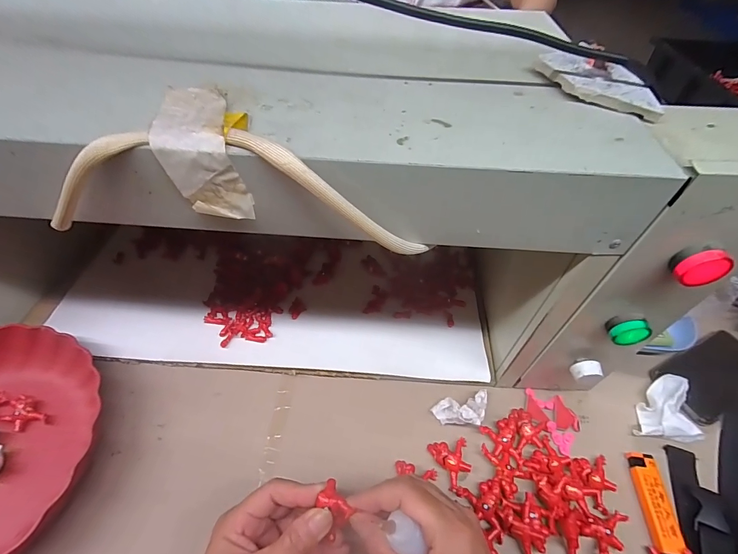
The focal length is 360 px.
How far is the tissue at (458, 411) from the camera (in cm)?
36.2
